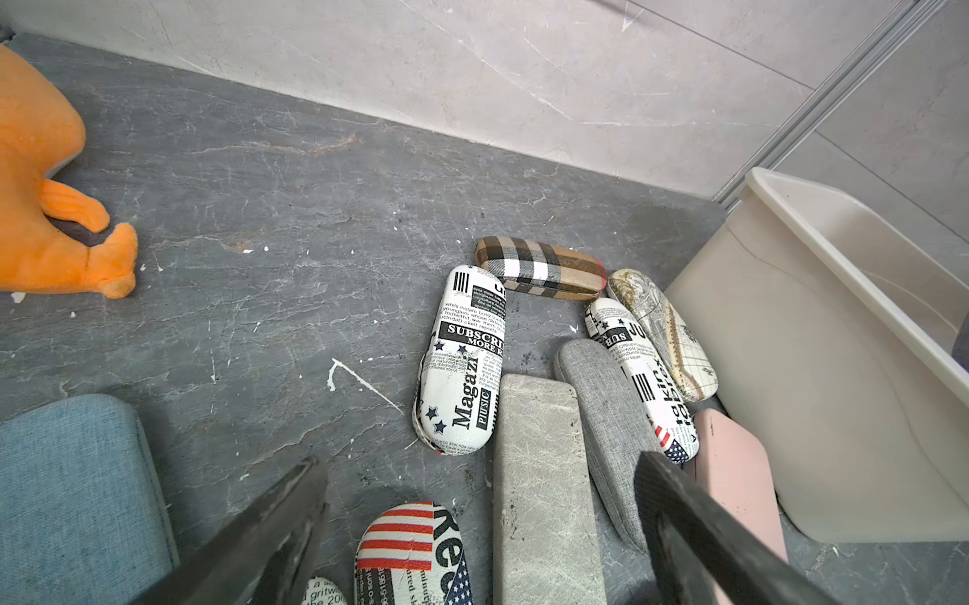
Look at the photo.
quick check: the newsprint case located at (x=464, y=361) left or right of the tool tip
left
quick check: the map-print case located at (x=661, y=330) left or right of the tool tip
right
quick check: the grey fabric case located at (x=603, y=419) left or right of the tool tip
right
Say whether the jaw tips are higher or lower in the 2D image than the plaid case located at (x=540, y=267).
lower
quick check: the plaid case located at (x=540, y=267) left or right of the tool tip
right
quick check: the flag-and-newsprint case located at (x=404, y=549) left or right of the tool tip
left
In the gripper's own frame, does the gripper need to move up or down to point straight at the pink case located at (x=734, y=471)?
down
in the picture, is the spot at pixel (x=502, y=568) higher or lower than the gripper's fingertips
lower
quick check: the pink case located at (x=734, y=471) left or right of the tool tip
right
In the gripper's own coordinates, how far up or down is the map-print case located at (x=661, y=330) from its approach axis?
down 116 mm
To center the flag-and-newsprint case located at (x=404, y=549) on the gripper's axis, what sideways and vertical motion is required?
left 43 mm, down 112 mm
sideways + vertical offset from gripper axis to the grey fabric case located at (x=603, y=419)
right 97 mm, down 124 mm
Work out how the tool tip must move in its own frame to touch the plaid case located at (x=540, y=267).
right 61 mm, down 56 mm, forward 270 mm
